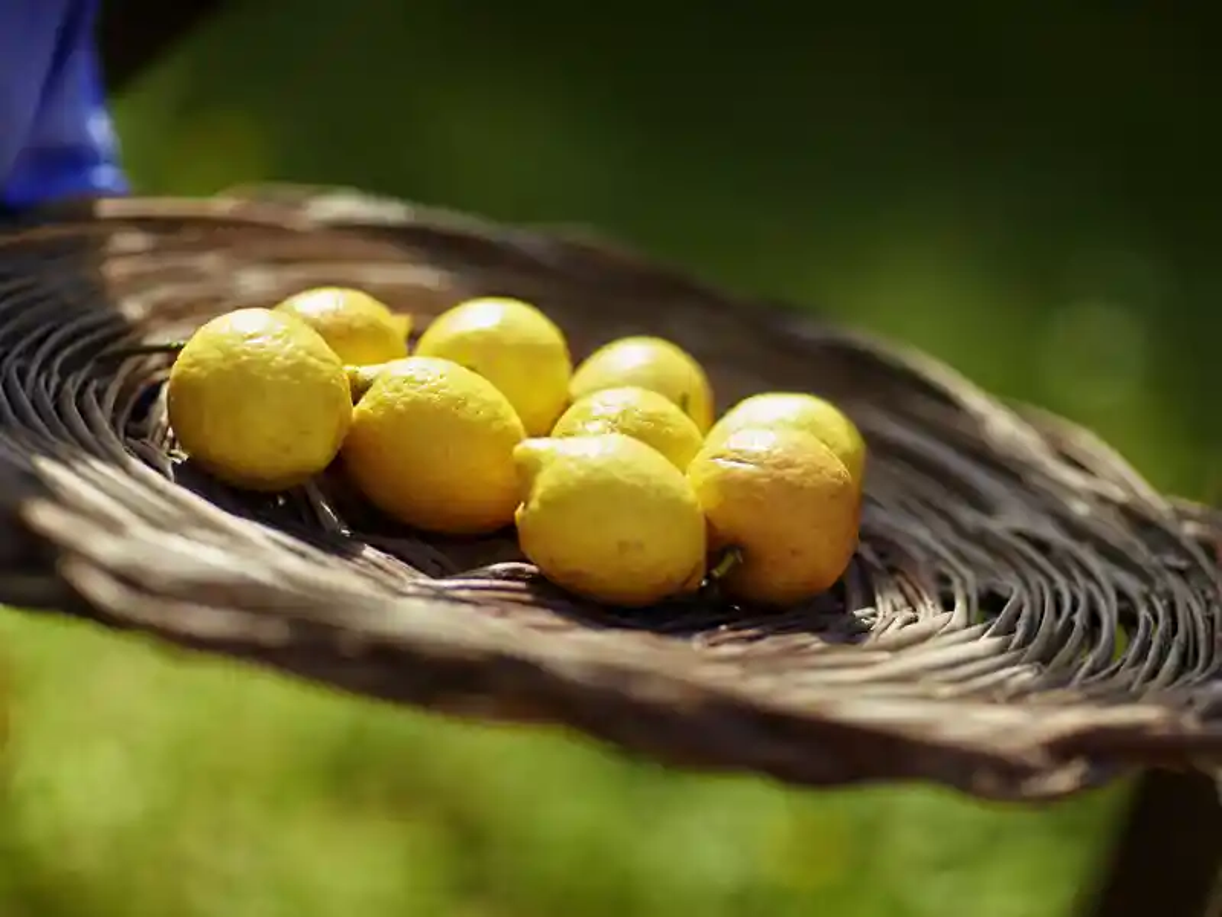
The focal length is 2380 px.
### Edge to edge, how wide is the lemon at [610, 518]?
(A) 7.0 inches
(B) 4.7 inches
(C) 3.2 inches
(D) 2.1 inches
(D) 2.1 inches

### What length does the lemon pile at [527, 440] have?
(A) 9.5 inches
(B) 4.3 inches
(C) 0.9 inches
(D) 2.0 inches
(A) 9.5 inches

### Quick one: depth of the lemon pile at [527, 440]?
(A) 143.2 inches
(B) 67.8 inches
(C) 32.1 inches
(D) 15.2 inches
(C) 32.1 inches

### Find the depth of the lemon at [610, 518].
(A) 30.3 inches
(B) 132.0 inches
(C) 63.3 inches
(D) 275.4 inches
(A) 30.3 inches

